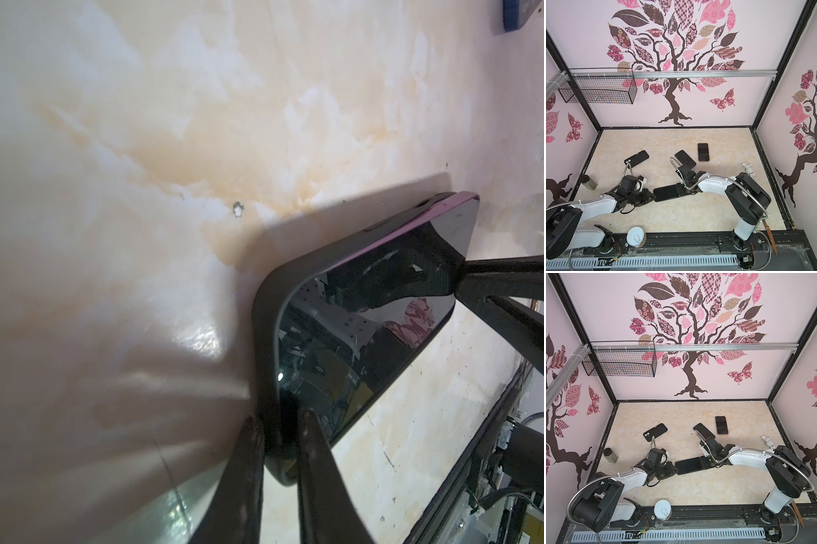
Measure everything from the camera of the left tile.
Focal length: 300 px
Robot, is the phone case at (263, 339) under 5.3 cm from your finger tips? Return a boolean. True
